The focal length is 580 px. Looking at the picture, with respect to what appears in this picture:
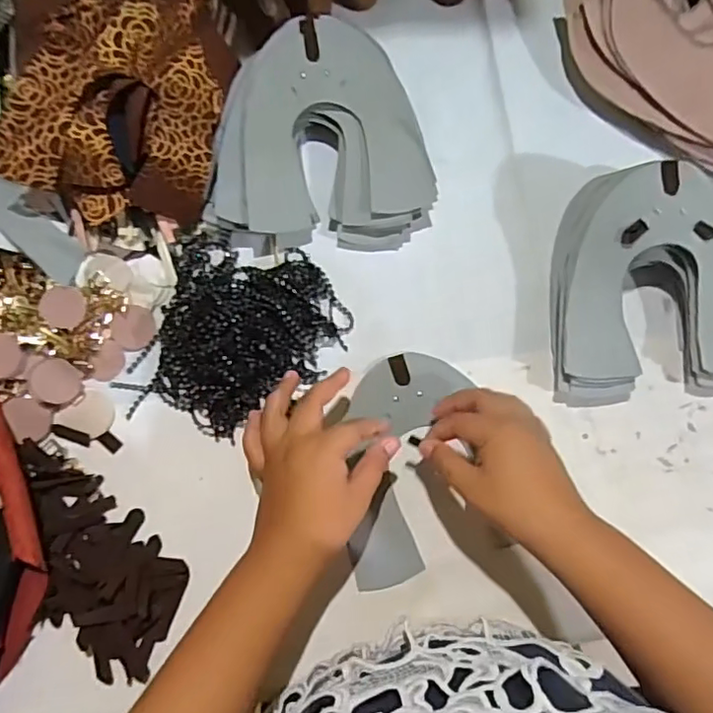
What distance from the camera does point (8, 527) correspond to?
39.6cm

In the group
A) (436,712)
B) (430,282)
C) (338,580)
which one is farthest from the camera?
(430,282)

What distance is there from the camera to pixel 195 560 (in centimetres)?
42.7

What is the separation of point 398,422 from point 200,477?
16.0 centimetres

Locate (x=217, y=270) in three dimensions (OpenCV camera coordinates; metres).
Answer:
(-0.117, -0.072, 0.483)

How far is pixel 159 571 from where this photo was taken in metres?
0.413

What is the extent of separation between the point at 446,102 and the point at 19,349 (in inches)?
16.47

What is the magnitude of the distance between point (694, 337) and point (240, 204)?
377 mm

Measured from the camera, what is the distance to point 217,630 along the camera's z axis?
32.5 cm

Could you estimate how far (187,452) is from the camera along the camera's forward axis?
1.466ft

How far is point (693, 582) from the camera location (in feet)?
1.384

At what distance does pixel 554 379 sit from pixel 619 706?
0.266m

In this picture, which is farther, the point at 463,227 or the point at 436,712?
the point at 463,227

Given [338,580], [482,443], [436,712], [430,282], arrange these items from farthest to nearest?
[430,282]
[338,580]
[482,443]
[436,712]

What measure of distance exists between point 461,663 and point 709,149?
46.4cm

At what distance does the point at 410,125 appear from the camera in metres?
0.483

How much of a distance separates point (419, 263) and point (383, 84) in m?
0.153

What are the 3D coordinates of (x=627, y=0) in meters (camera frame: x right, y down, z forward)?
(0.230, -0.302, 0.492)

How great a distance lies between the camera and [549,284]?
0.486 meters

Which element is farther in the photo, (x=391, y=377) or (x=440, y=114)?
(x=440, y=114)

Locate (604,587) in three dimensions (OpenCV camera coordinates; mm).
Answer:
(139, 129, 322)

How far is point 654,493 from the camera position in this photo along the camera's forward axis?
0.444 metres
